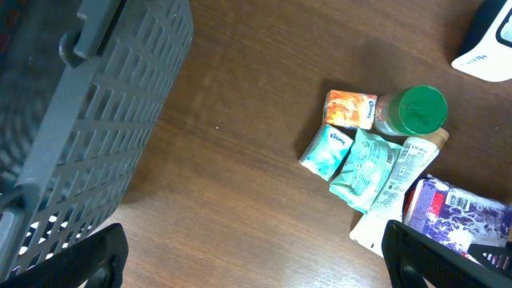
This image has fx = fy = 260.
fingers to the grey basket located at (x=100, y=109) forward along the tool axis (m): 0.127
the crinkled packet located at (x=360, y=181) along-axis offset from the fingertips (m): 0.249
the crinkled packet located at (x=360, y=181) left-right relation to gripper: right
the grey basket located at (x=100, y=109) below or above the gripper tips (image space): above
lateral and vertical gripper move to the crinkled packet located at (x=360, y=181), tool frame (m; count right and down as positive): [0.152, 0.144]
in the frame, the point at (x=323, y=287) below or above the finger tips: below
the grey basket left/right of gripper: left
